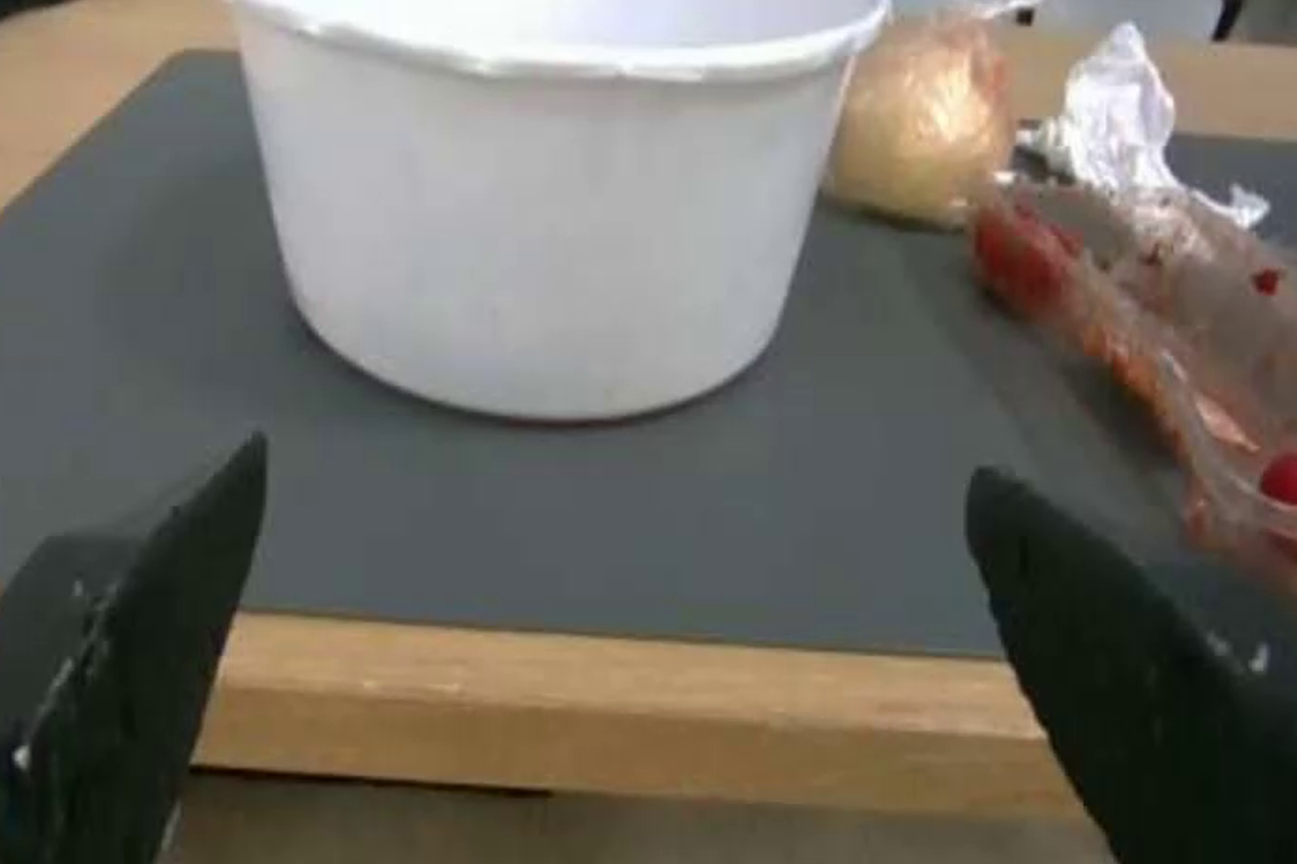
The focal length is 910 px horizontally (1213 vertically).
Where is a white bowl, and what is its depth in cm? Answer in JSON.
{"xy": [546, 109], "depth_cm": 24.2}
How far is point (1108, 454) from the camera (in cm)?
30.8
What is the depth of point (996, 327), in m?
0.370
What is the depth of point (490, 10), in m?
0.425
